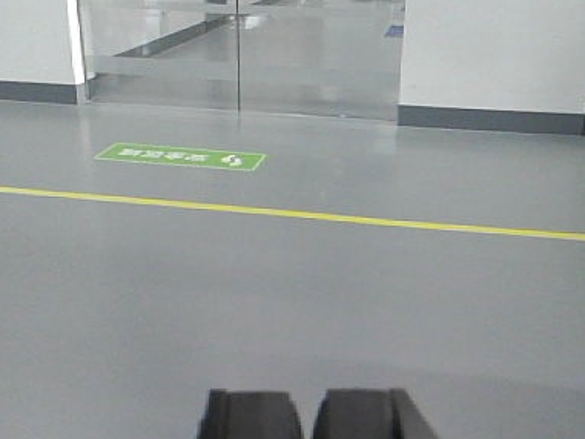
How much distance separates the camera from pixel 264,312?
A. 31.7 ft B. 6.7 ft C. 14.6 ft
B
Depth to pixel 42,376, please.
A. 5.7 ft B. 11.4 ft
A
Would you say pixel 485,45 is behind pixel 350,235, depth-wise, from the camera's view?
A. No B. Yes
B
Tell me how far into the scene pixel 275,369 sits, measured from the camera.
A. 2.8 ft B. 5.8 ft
B
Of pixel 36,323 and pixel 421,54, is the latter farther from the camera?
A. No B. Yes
B
